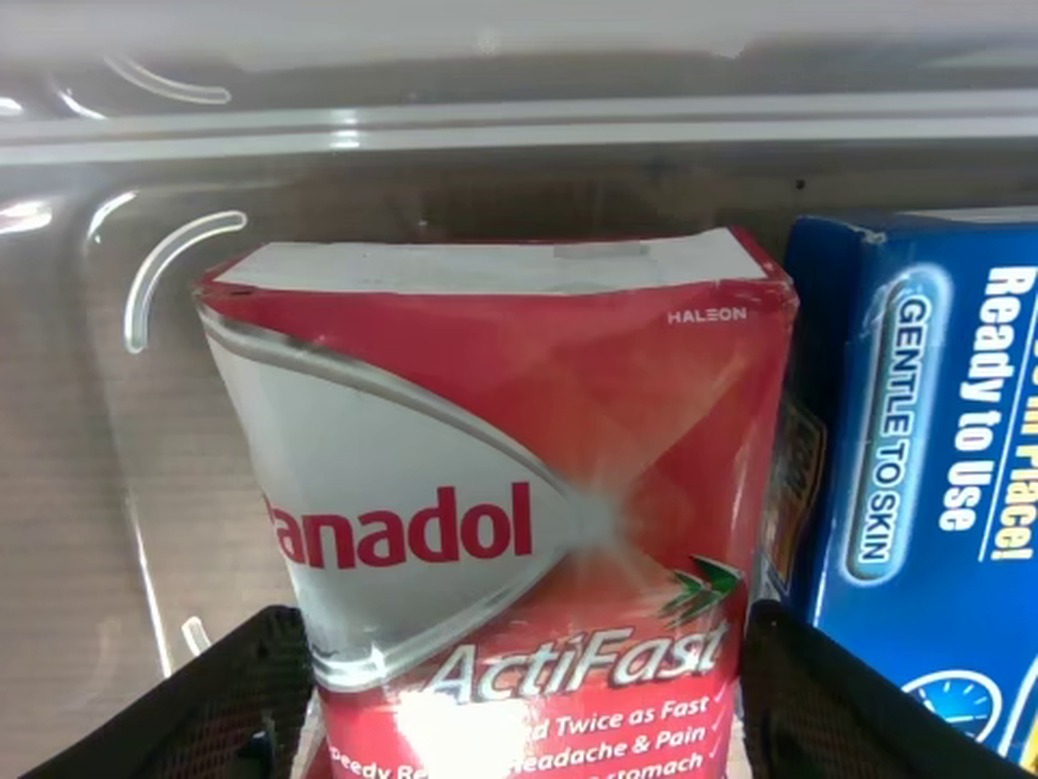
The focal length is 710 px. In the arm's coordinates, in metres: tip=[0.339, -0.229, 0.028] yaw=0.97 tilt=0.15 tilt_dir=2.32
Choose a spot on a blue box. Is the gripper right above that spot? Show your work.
Blue box: pixel (989, 401)
Where the gripper would land: (497, 640)
Error right in the picture: about 0.063 m
Error up in the picture: about 0.034 m
Picture right, in the arm's axes = (cos(yaw), sin(yaw)) = (cos(0.97), sin(0.97)) = (0.565, 0.825)
Picture up, in the arm's axes = (-sin(yaw), cos(yaw)) = (-0.825, 0.565)
Move = error right * picture right + error up * picture up = 0.063 * (0.565, 0.825) + 0.034 * (-0.825, 0.565) = (0.008, 0.071) m
Goal = tip + move = (0.339, -0.229) + (0.008, 0.071) = (0.347, -0.158) m
Distance to move = sqrt(0.008^2 + 0.071^2) = 0.071 m
Lined up (within 0.02 m)? 0.071 >= 0.02, so no
